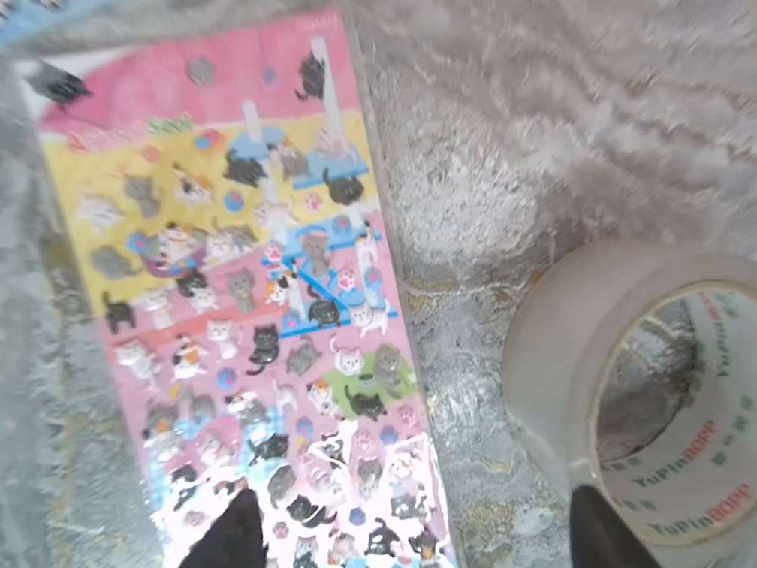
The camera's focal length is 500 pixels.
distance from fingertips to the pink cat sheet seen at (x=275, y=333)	10cm
